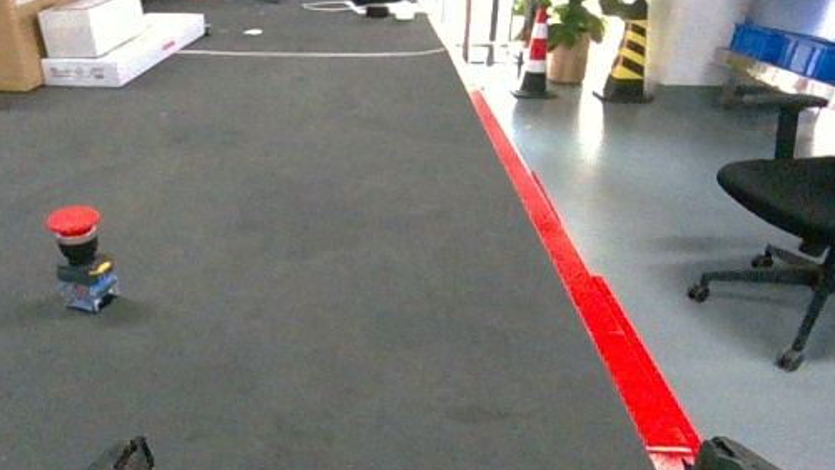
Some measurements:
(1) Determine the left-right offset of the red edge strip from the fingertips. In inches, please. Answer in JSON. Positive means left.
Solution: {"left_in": -7.4}
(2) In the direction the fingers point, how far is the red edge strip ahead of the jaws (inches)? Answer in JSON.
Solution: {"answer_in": 10.3}
